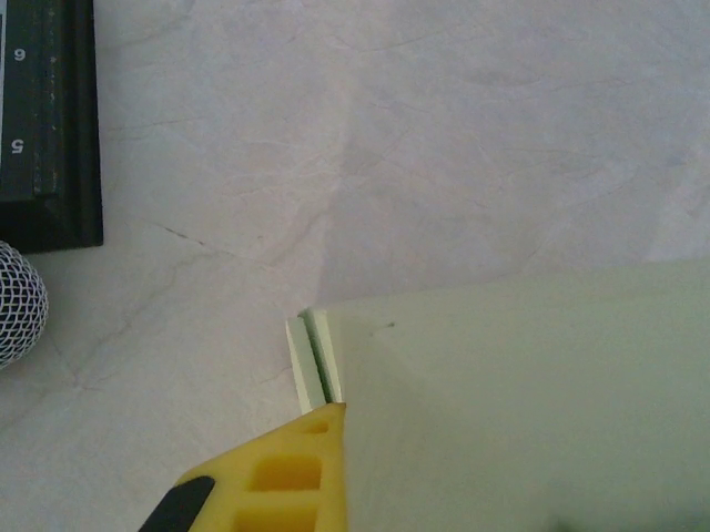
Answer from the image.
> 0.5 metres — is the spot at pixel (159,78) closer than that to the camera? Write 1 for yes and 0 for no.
1
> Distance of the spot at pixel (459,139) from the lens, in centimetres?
23.0 centimetres or so.
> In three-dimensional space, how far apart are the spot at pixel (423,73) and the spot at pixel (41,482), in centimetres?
Approximately 25.2 centimetres.
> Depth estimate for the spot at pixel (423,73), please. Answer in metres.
I'd say 0.242 metres.
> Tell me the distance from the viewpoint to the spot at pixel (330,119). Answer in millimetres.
220 millimetres.
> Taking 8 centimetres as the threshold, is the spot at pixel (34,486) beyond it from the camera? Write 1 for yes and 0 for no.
1
